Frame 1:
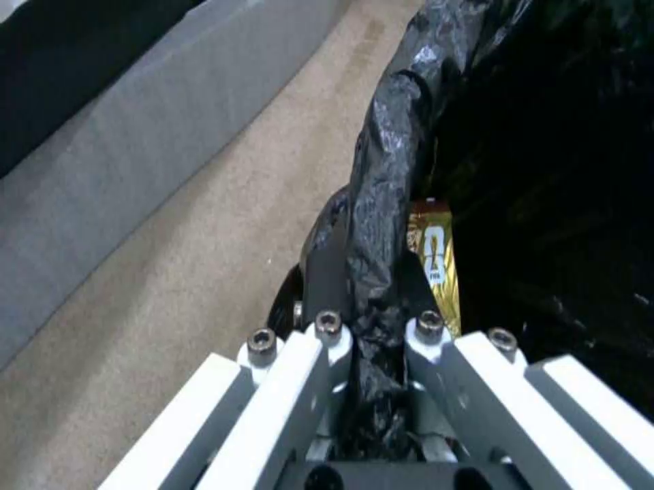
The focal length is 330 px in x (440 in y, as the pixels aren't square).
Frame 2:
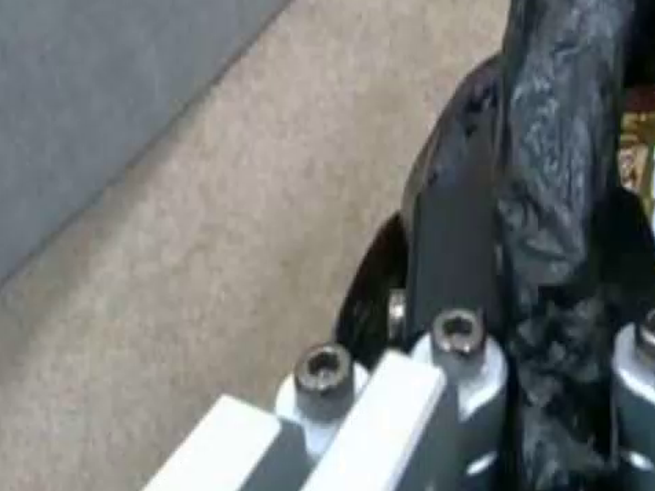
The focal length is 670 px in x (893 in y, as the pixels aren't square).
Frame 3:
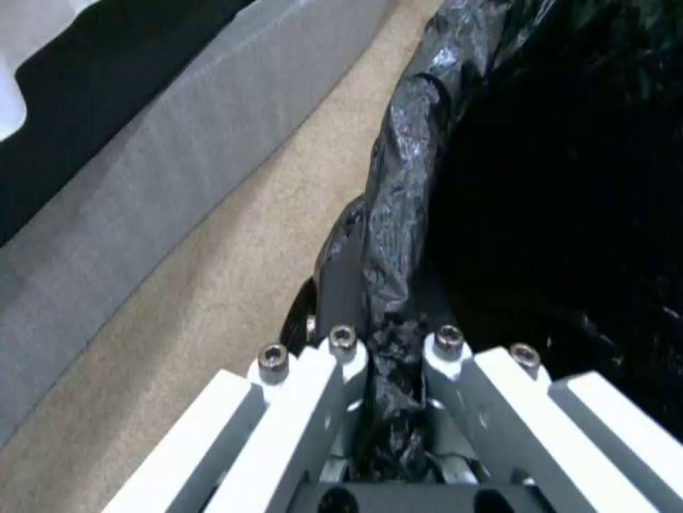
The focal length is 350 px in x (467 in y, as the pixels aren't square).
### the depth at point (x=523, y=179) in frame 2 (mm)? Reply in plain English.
That's 102 millimetres.

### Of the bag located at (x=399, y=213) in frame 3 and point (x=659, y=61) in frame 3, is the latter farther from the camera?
yes

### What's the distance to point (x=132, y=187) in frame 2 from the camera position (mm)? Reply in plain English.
It's roughly 532 millimetres from the lens.

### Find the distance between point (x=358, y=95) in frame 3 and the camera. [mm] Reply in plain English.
712 millimetres or so.

